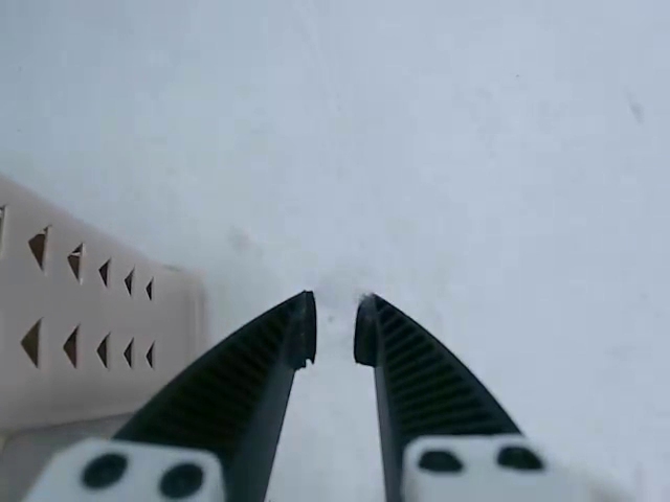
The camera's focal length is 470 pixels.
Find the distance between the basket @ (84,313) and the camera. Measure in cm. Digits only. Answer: 14.7
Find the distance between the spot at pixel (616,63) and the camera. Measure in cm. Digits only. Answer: 24.4
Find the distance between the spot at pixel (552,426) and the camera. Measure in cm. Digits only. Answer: 21.7
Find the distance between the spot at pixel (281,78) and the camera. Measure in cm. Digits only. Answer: 26.2
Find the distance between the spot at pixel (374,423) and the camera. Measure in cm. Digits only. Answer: 22.5
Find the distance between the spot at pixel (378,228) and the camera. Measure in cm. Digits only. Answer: 24.1
